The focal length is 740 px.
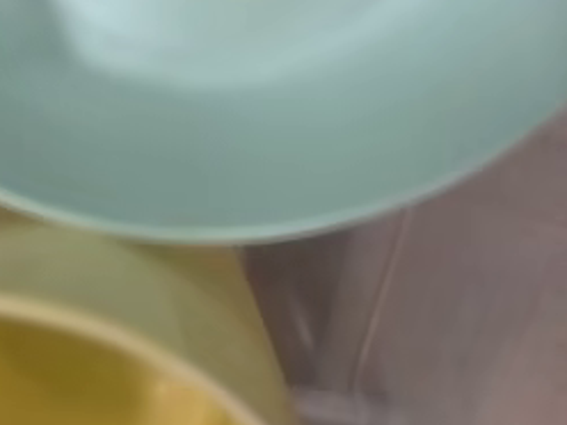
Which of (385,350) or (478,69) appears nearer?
(478,69)

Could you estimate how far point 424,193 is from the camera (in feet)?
0.291

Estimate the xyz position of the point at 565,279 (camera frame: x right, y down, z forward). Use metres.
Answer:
(0.064, 0.015, 0.171)

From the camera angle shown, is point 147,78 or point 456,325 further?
point 456,325

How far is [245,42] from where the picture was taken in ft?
0.418

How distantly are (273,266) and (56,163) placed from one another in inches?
3.00

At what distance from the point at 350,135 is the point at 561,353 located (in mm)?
101

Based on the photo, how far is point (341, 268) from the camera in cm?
16.5

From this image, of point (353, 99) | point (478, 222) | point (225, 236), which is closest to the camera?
point (225, 236)

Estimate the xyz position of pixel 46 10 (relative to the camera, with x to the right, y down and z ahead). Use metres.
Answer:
(-0.039, -0.033, 0.120)

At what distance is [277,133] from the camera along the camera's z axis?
0.362 ft

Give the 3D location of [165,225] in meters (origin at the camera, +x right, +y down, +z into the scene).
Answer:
(-0.014, 0.002, 0.089)

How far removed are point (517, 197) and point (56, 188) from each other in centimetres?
10.9

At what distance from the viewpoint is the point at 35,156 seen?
9.3 cm

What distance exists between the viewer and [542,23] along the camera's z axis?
0.098 meters

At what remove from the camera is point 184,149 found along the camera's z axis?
0.350 feet

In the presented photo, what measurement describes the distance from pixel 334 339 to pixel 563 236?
0.056m

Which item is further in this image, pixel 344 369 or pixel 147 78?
pixel 344 369

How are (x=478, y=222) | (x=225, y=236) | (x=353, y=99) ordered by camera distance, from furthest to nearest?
(x=478, y=222) > (x=353, y=99) > (x=225, y=236)

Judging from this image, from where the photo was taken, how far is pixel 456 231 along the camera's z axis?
0.543 ft

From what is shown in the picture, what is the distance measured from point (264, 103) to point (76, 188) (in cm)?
3.9

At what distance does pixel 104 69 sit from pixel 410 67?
50 millimetres

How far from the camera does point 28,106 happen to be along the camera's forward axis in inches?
4.05
